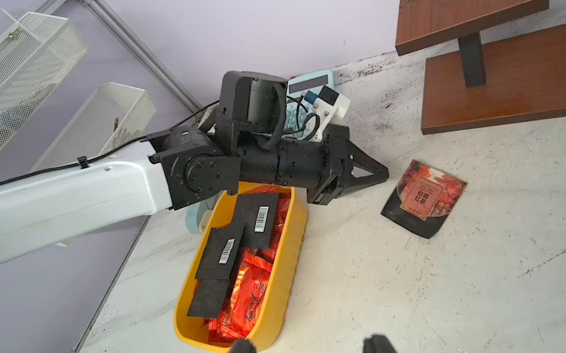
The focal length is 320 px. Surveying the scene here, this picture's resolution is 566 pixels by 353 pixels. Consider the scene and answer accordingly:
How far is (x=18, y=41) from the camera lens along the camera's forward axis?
65.7cm

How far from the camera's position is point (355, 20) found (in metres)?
0.592

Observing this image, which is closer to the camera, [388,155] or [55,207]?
[55,207]

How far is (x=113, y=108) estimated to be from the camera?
2.498 ft

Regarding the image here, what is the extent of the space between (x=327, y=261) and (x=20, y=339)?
0.652m

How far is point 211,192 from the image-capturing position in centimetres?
33.6

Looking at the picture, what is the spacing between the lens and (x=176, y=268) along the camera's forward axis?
63.4 centimetres

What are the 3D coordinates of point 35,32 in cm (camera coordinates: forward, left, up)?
(64.9, 47.5, 26.1)

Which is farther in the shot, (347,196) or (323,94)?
(347,196)

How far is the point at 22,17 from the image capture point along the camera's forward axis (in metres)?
0.646

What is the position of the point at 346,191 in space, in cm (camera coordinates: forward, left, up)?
(39.4, -8.2, -1.7)

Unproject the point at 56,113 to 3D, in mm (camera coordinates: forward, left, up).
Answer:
(734, 491, 129)

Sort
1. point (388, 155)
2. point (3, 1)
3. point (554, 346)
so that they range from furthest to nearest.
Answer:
point (3, 1), point (388, 155), point (554, 346)

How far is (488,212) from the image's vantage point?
0.365 metres

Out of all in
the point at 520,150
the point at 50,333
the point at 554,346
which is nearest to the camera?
the point at 554,346

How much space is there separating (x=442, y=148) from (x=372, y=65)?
26.0cm

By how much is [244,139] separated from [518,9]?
0.310 m

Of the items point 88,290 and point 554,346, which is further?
point 88,290

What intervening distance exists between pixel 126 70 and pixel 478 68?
0.812 meters

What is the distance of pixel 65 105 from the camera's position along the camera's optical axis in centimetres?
74.6

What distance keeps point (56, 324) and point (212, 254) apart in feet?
1.563

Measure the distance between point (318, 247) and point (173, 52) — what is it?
0.646 m

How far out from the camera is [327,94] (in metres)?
0.440
